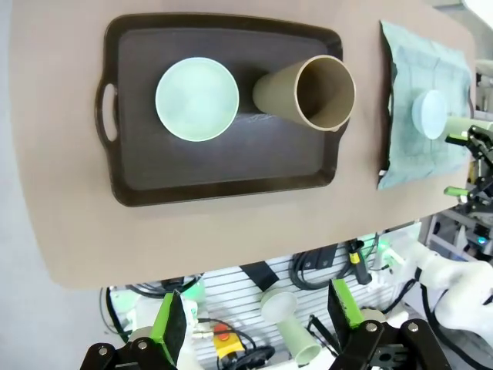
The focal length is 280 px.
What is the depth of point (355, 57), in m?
0.477
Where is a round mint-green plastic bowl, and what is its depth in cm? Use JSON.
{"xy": [197, 95], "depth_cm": 39.8}
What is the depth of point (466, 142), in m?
0.350
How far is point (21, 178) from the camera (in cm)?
35.1
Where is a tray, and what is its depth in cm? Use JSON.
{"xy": [266, 153], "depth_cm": 47.5}
